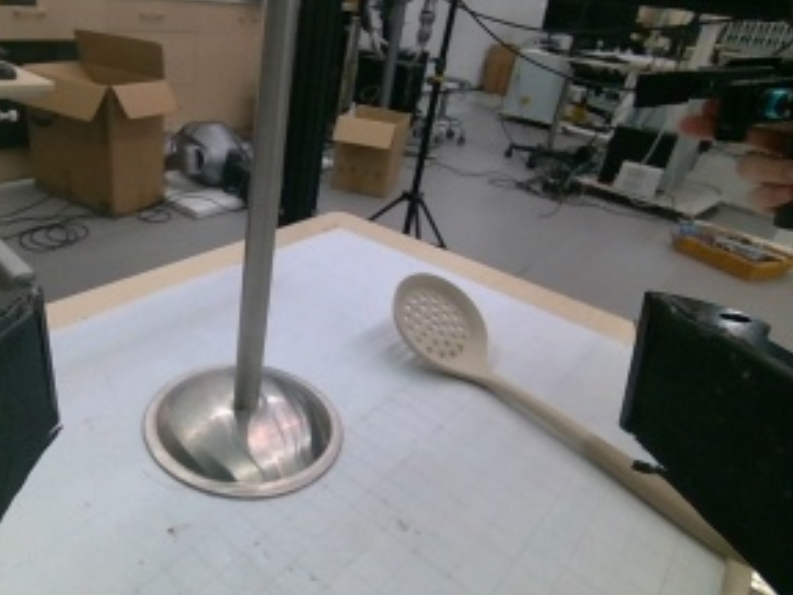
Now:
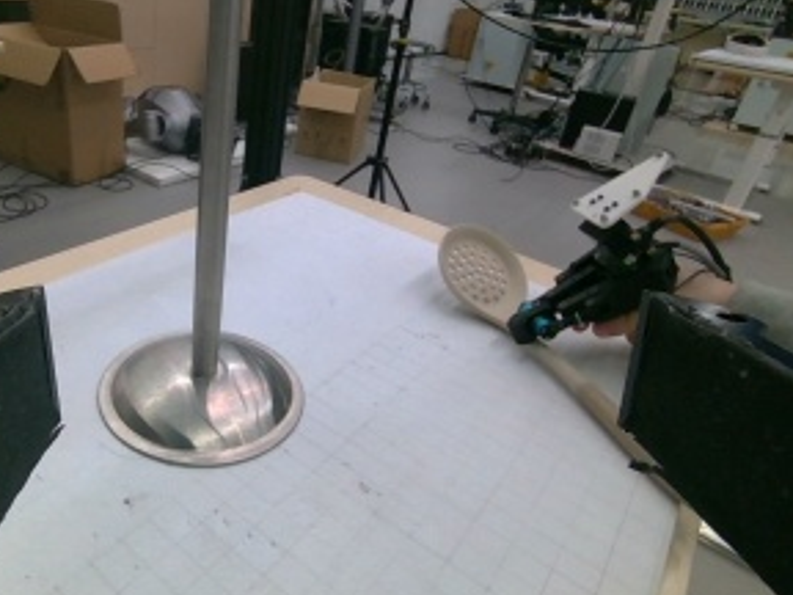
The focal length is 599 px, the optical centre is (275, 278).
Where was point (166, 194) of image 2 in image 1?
[203, 226]
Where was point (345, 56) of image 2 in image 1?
[381, 92]
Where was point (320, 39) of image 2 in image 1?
[356, 76]
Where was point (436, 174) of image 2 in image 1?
[472, 209]
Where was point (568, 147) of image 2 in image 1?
[607, 183]
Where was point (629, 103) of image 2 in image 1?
[670, 138]
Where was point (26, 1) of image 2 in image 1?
[75, 41]
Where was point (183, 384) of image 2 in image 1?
[224, 416]
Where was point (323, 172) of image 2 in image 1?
[358, 206]
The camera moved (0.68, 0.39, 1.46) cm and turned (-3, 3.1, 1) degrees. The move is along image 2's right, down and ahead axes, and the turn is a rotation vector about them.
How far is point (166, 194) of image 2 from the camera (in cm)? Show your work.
Same point in image 1: (203, 226)
Lens distortion: small
Corrected for the turn = (203, 226) rotated by (3, -3.1, -1) degrees = (168, 195)
Parallax in x = 168 - 166 = 2 px, too small to triangulate
Depth ≈ 232.5 cm
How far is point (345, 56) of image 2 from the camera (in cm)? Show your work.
Same point in image 1: (381, 92)
Lens distortion: small
Corrected for the turn = (381, 92) rotated by (3, -3.1, -1) degrees = (346, 57)
Parallax in x = 346 - 345 = 1 px, too small to triangulate
Depth ≈ 350.4 cm
